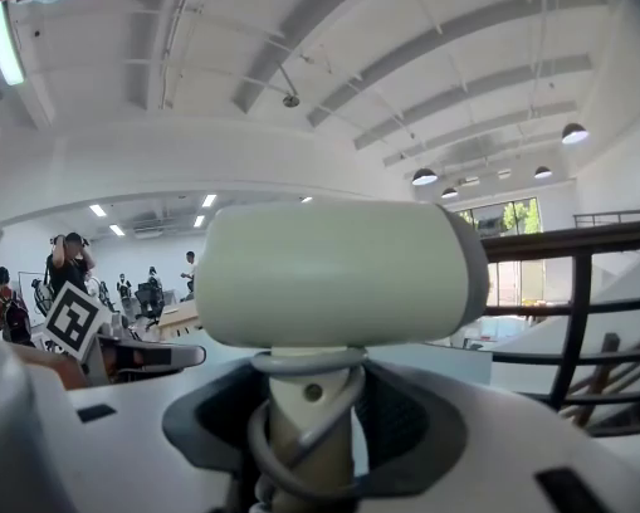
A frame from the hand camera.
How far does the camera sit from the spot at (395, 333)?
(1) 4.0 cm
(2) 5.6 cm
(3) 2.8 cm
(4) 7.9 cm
(4)
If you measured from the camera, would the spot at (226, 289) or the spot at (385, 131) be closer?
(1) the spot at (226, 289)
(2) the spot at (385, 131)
(1)
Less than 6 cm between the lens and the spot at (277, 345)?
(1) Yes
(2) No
(2)
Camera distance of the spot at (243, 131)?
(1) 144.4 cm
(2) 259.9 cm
(2)
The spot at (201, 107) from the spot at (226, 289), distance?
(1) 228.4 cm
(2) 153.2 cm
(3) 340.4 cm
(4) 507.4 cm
(3)
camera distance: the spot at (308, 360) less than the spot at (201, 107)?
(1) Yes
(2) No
(1)
